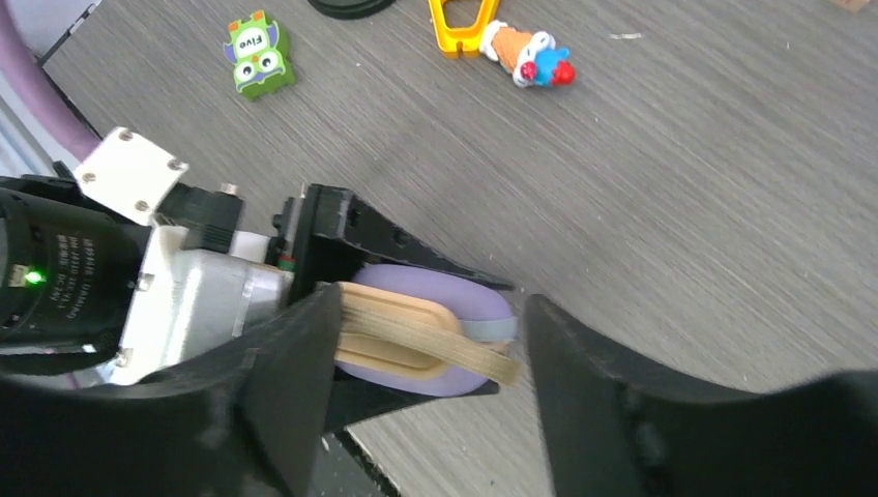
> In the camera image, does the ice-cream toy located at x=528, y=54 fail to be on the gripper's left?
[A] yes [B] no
A
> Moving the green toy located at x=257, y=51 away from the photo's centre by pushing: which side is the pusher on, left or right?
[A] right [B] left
A
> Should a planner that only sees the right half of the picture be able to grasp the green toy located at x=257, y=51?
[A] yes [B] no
B
